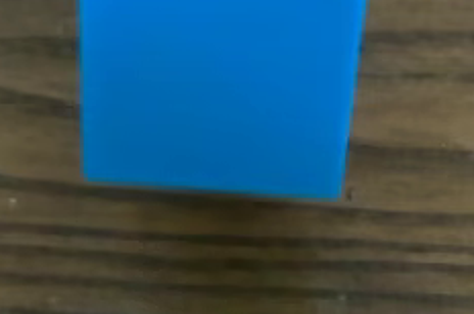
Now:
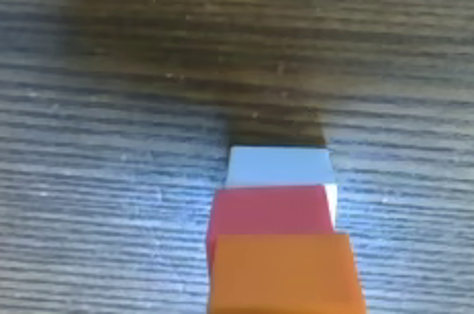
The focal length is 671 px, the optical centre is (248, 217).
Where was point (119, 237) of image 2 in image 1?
out of view
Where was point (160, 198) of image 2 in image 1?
out of view
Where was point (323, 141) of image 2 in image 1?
out of view
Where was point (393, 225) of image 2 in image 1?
out of view
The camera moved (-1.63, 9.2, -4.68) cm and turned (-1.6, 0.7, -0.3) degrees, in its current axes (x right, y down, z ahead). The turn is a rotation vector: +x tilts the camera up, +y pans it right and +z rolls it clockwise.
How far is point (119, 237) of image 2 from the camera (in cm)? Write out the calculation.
Same point in image 1: out of view, so can't triangulate
Estimated depth ≈ 18.9 cm
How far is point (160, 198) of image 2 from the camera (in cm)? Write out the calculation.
Same point in image 1: out of view, so can't triangulate
Estimated depth ≈ 18.4 cm
